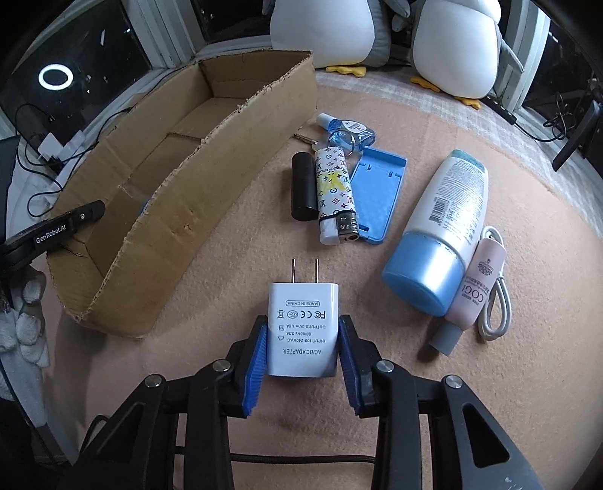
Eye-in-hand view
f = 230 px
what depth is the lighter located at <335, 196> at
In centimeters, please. 14.0 cm
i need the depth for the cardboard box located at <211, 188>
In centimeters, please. 12.6 cm
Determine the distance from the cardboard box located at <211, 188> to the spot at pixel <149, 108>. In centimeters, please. 17.8 cm
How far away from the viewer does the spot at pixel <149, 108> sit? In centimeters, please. 17.5 cm
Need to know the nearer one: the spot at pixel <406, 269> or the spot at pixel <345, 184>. the spot at pixel <406, 269>
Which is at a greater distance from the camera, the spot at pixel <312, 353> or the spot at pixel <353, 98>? the spot at pixel <353, 98>
